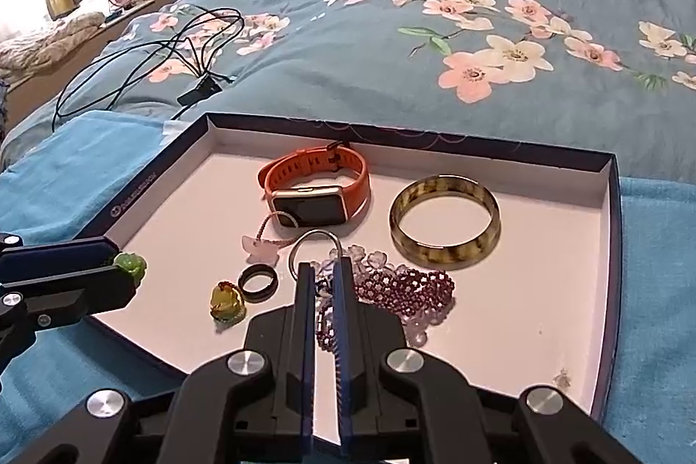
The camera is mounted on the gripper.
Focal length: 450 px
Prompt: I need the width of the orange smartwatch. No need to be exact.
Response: 61 millimeters

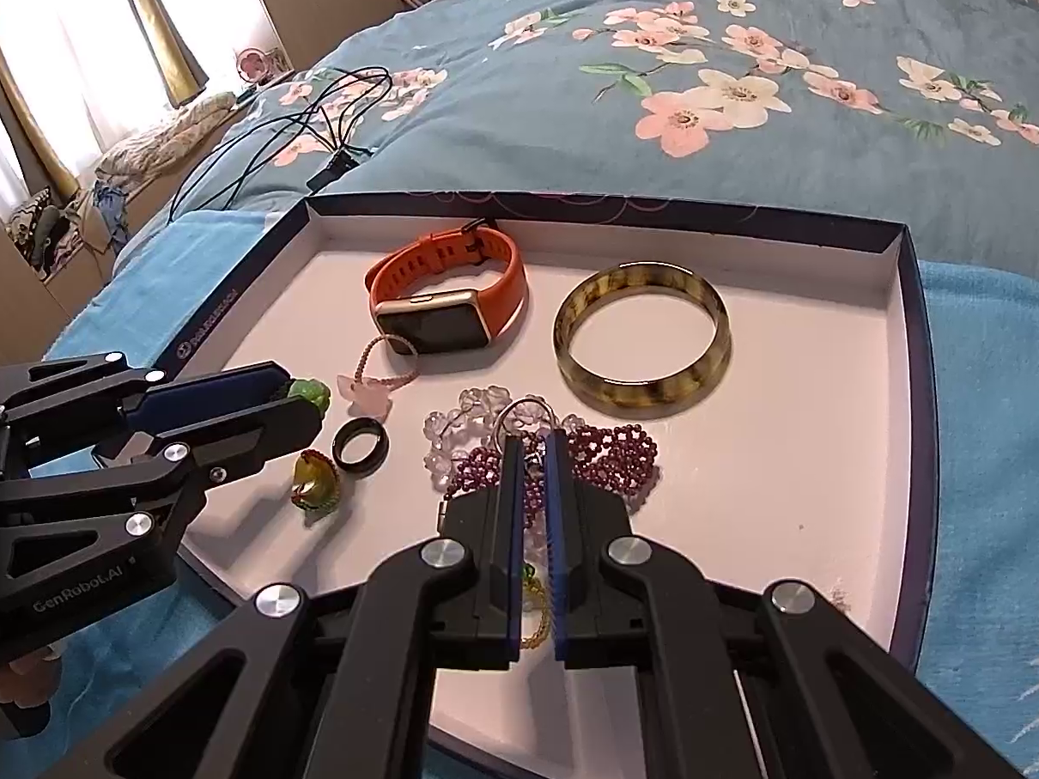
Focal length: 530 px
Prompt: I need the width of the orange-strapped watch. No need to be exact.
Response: 61 millimeters

